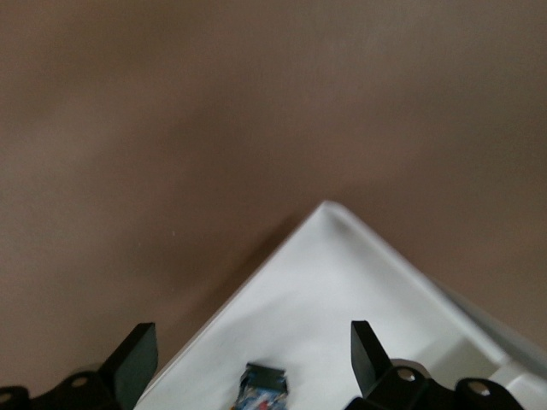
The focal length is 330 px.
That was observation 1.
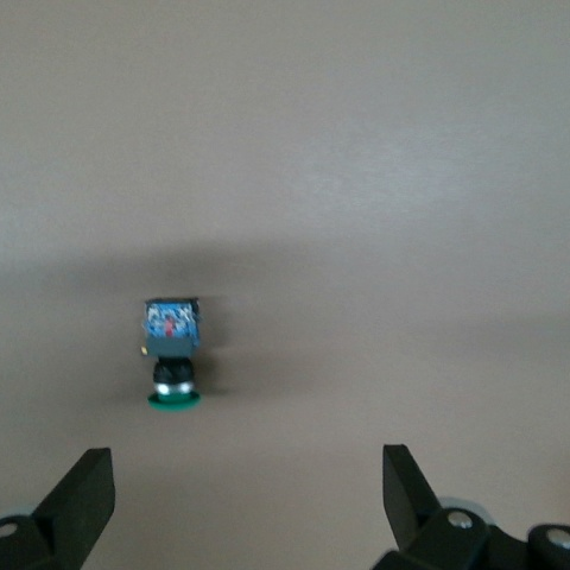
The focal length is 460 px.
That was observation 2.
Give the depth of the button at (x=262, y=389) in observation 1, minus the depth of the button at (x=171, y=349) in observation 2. -49 millimeters
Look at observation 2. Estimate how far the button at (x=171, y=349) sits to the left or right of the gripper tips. left 61 millimeters
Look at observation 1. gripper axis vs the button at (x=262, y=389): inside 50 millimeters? no
